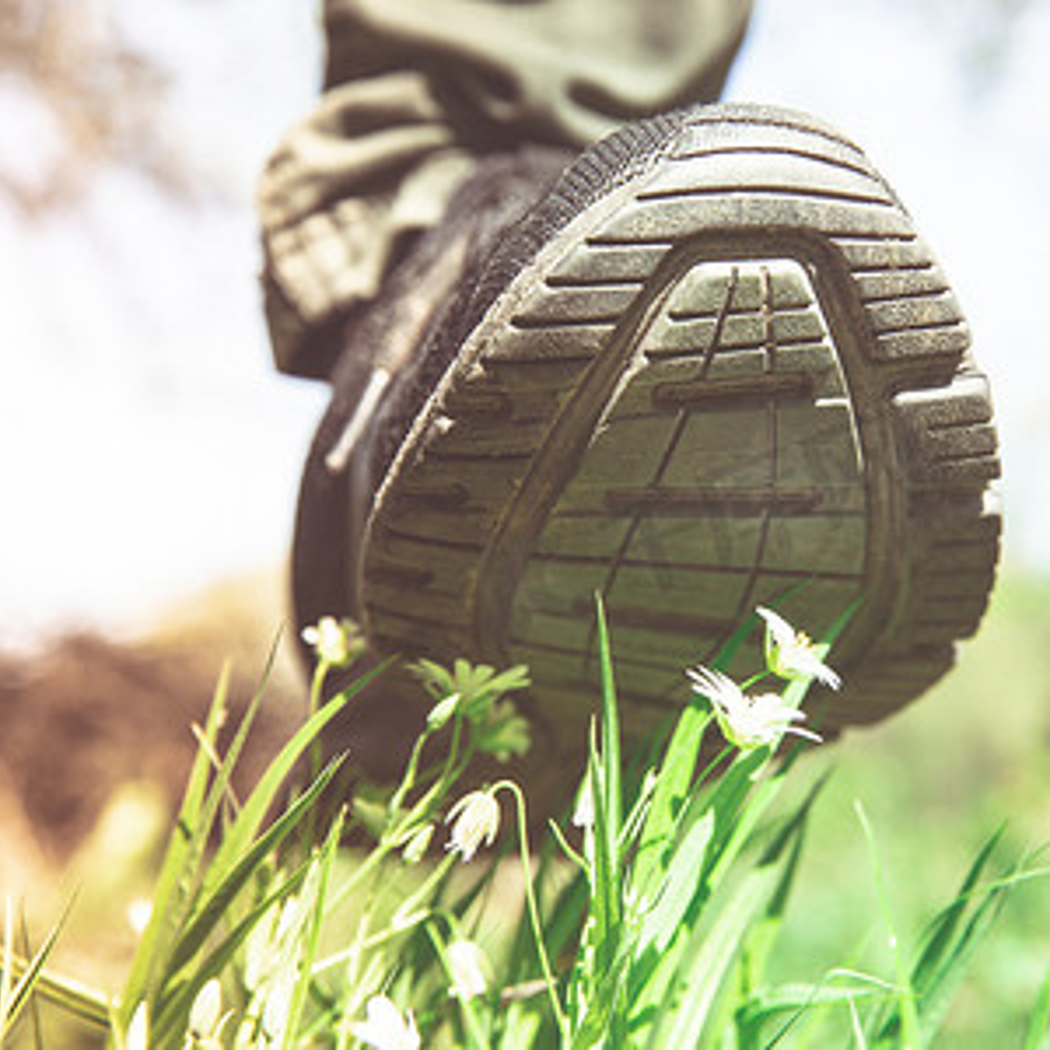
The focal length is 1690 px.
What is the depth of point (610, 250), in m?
0.263
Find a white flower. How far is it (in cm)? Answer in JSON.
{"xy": [747, 712], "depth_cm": 26.1}
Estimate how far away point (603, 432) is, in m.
0.275
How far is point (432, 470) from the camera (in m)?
0.274
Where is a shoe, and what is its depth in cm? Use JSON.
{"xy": [673, 435], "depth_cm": 27.9}
